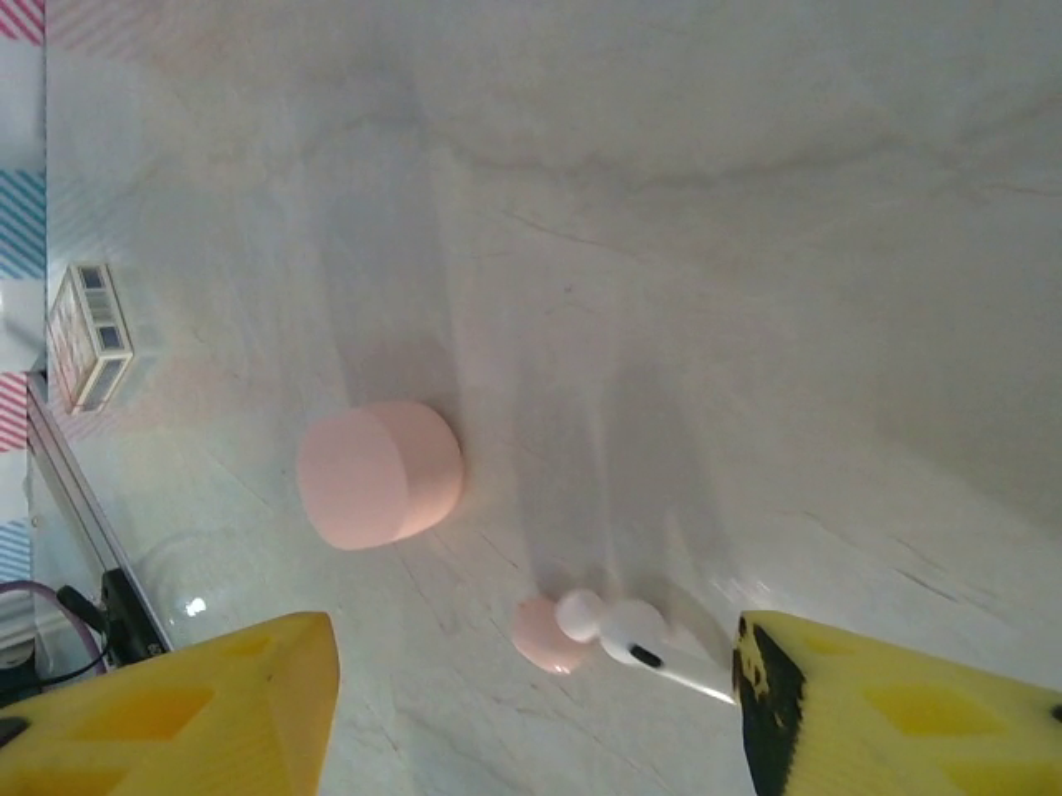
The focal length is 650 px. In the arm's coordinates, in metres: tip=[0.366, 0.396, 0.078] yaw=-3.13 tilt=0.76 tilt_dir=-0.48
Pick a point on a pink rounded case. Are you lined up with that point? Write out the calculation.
Pink rounded case: pixel (382, 473)
Where the gripper would land if it went straight down: (717, 533)
Error right in the picture: about -0.085 m
Error up in the picture: about 0.005 m
Picture right, in the arm's axes = (cos(yaw), sin(yaw)) = (cos(-3.13), sin(-3.13)) = (-1.000, -0.012)
Picture up, in the arm's axes = (-sin(yaw), cos(yaw)) = (0.012, -1.000)
Move = error right * picture right + error up * picture up = -0.085 * (-1.000, -0.012) + 0.005 * (0.012, -1.000) = (0.085, -0.004) m
Goal = tip + move = (0.366, 0.396) + (0.085, -0.004) = (0.451, 0.392) m
Length of the move = sqrt(0.085^2 + (-0.004)^2) = 0.085 m
Lined up (within 0.02 m)? 0.085 >= 0.02, so no
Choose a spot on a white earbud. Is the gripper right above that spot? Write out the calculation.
White earbud: pixel (639, 639)
Where the gripper would land if it went straight down: (717, 533)
Error right in the picture: about -0.013 m
Error up in the picture: about -0.025 m
Picture right, in the arm's axes = (cos(yaw), sin(yaw)) = (cos(-3.13), sin(-3.13)) = (-1.000, -0.012)
Picture up, in the arm's axes = (-sin(yaw), cos(yaw)) = (0.012, -1.000)
Move = error right * picture right + error up * picture up = -0.013 * (-1.000, -0.012) + (-0.025) * (0.012, -1.000) = (0.013, 0.025) m
Goal = tip + move = (0.366, 0.396) + (0.013, 0.025) = (0.379, 0.421) m
Length of the move = sqrt(0.013^2 + 0.025^2) = 0.028 m
Lined up (within 0.02 m)? 0.028 >= 0.02, so no
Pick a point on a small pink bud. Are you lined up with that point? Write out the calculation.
Small pink bud: pixel (545, 635)
Where the gripper would land if it went straight down: (717, 533)
Error right in the picture: about -0.040 m
Error up in the picture: about -0.034 m
Picture right, in the arm's axes = (cos(yaw), sin(yaw)) = (cos(-3.13), sin(-3.13)) = (-1.000, -0.012)
Picture up, in the arm's axes = (-sin(yaw), cos(yaw)) = (0.012, -1.000)
Move = error right * picture right + error up * picture up = -0.040 * (-1.000, -0.012) + (-0.034) * (0.012, -1.000) = (0.040, 0.034) m
Goal = tip + move = (0.366, 0.396) + (0.040, 0.034) = (0.406, 0.430) m
Length of the move = sqrt(0.040^2 + 0.034^2) = 0.052 m
Lined up (within 0.02 m)? 0.052 >= 0.02, so no
